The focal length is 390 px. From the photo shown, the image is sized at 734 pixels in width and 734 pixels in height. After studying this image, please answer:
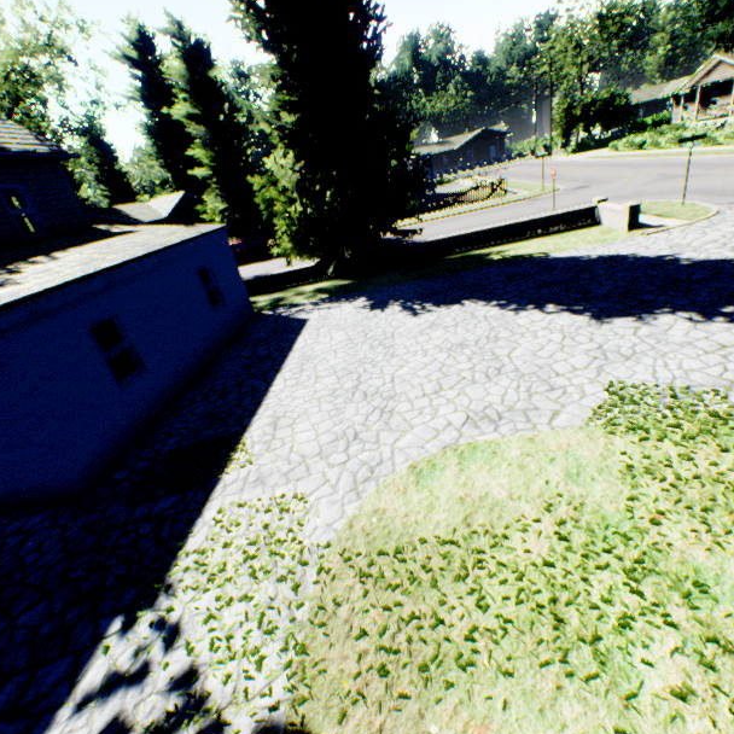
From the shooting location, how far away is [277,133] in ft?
47.3

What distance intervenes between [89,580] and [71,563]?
2.16 ft

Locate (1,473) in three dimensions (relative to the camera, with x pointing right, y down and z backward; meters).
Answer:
(-6.61, 1.94, -6.96)

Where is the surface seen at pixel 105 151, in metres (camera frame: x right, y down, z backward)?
(-35.33, -29.07, -52.57)

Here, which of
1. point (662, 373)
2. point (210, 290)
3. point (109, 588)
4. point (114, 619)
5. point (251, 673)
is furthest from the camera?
point (210, 290)

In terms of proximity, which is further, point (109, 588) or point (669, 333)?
point (669, 333)

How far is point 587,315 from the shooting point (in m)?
9.16

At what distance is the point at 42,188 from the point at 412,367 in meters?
14.0

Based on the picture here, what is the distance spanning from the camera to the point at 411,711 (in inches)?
128

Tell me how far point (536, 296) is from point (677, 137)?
3588 centimetres

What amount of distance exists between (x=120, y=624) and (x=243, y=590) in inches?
59.3

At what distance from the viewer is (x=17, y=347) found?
6.47 m

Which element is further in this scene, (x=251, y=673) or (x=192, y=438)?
(x=192, y=438)

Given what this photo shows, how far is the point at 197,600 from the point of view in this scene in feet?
15.2

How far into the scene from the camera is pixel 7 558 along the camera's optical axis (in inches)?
237

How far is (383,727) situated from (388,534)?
75.6 inches

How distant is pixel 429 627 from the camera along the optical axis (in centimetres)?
381

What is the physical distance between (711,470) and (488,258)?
1224cm

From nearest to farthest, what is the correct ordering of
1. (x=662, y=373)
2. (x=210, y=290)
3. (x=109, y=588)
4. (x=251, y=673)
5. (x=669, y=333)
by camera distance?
(x=251, y=673), (x=109, y=588), (x=662, y=373), (x=669, y=333), (x=210, y=290)

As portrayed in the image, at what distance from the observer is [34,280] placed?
753 centimetres

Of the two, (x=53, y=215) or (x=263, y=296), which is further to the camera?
(x=263, y=296)

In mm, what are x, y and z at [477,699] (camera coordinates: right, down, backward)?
(930, 2805, -3219)

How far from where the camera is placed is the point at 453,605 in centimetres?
389
